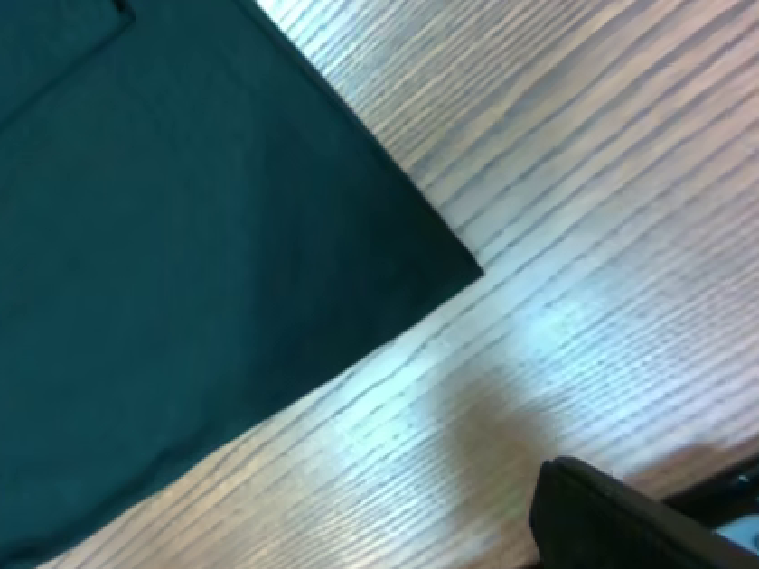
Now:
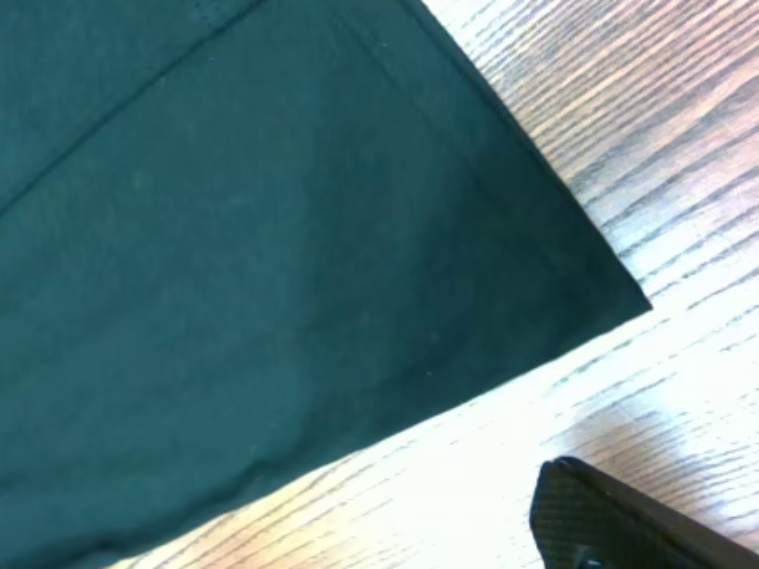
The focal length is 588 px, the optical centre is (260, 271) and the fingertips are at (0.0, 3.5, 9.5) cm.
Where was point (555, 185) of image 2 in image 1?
[397, 174]
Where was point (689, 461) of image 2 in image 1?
[532, 405]
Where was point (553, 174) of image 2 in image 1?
[394, 163]
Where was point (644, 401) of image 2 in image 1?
[490, 357]
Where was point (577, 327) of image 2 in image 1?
[426, 297]
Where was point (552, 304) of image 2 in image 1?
[403, 278]
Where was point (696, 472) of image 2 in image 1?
[538, 413]
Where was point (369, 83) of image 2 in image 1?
[232, 93]
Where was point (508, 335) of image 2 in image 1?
[370, 310]
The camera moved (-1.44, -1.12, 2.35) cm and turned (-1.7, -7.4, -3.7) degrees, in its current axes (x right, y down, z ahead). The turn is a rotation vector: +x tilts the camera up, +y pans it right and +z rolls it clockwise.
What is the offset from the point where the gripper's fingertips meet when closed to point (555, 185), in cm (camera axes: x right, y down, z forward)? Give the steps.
Same point in image 1: (397, 174)
Lens distortion: small
Corrected for the turn = (397, 174) rotated by (1.7, 7.4, 3.7) degrees = (488, 164)
Disparity in x = 488 − 555 = -67 px
Pixels from centre = 488 − 260 = 228 px
Depth = (focal length × move right − pixels from centre × move ahead) ÷ disparity = (588 × (-1.44) − 228 × 2.35) ÷ (-67) = (-846.72 − 535.8) ÷ (-67) = -1382.52 ÷ (-67) = 20.6 cm
Right of the camera = (x − centre x) × depth ÷ focal length = (555 − 260) × 20.6 ÷ 588 = 10.3 cm
Down from the camera = (y − centre y) × depth ÷ focal length = (185 − 271) × 20.6 ÷ 588 = -3.0 cm
Offset = (right, down, depth) − fingertips = (10.3, -3.0, 20.6) − (0.0, 3.5, 9.5) = (10.3, -6.5, 11.1) cm
Would closing now pinch that exact spot? no
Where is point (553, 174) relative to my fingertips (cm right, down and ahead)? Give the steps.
Same point in image 1: (394, 163)
Lens distortion: small
Corrected for the turn = (394, 163) rotated by (1.7, 7.4, 3.7) degrees = (486, 152)
Disparity in x = 486 − 553 = -67 px
Pixels from centre = 486 − 260 = 226 px
Depth = (focal length × move right − pixels from centre × move ahead) ÷ disparity = (588 × (-1.44) − 226 × 2.35) ÷ (-67) = (-846.72 − 531.1) ÷ (-67) = -1377.82 ÷ (-67) = 20.6 cm
Right of the camera ≈ 10.4 cm
Down from the camera ≈ -3.5 cm
Offset = (right, down, depth) − fingertips = (10.4, -3.5, 20.6) − (0.0, 3.5, 9.5) = (10.4, -7.0, 11.1) cm
Would closing now pinch that exact spot? no
